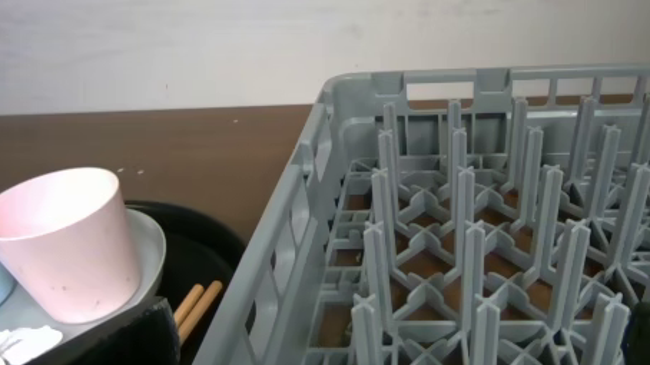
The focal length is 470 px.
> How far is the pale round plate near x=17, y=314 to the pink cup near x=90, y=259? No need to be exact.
Approx. 102 mm
